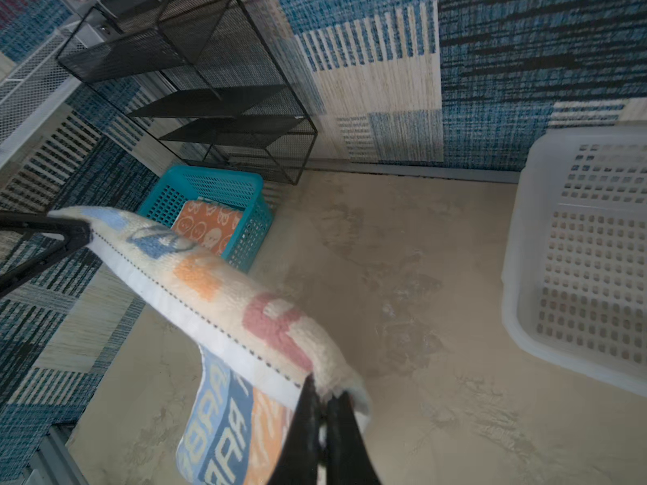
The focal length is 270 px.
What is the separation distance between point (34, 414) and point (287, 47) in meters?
0.874

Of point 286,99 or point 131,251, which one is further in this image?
point 286,99

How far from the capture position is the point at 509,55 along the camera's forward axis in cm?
34.6

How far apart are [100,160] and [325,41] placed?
550mm

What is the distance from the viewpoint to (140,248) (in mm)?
182

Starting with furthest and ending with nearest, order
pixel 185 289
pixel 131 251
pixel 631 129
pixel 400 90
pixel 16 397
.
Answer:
pixel 16 397 → pixel 400 90 → pixel 631 129 → pixel 131 251 → pixel 185 289

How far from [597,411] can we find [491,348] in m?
0.108

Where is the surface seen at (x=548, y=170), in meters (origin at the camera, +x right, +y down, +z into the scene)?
(0.300, -0.090, 0.364)

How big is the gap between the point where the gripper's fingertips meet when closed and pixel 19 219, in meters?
0.230

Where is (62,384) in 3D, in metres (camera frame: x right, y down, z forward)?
(-0.593, 0.301, 0.624)

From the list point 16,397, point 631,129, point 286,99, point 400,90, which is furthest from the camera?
point 16,397

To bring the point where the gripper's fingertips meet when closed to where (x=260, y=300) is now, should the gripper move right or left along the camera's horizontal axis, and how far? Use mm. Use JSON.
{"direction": "left", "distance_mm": 29}

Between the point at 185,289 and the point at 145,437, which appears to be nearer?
the point at 185,289

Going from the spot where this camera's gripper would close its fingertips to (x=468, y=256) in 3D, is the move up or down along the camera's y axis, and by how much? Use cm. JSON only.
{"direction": "up", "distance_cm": 3.0}

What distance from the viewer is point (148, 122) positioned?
67.4 centimetres

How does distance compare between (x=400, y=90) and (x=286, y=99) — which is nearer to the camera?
(x=400, y=90)

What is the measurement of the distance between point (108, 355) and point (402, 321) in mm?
734

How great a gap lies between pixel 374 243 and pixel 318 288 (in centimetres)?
12.6

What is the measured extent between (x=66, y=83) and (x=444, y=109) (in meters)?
0.654

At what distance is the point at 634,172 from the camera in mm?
333

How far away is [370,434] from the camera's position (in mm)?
373

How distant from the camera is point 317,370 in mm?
93

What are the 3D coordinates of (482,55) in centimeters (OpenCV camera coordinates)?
(21.0, -23.2, 35.9)

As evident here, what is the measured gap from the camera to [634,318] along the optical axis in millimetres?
317

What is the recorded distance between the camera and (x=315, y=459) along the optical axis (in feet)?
0.207

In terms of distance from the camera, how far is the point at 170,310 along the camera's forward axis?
15.1 cm

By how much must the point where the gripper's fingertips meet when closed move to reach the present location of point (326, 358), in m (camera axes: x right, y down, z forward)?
(0.002, -0.012, 0.000)
